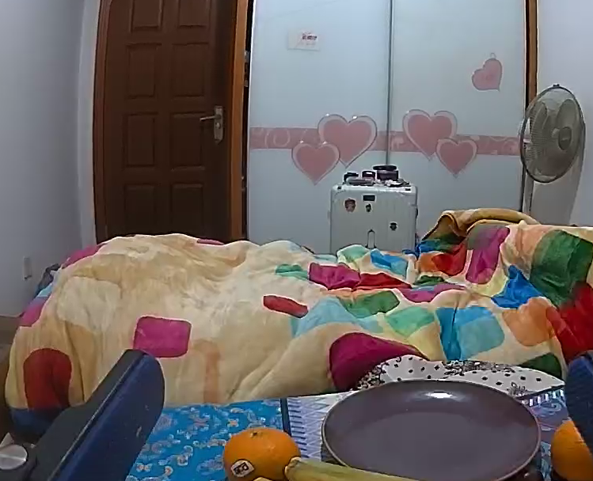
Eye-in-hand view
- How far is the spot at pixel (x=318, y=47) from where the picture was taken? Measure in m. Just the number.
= 2.211
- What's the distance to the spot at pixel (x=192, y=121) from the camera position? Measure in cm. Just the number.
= 279.6
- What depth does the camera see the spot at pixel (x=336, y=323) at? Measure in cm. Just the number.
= 72.8
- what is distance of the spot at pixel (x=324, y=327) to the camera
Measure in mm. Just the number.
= 718
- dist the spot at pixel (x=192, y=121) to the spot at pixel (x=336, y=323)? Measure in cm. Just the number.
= 232.8
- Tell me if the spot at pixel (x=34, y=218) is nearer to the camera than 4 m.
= Yes.
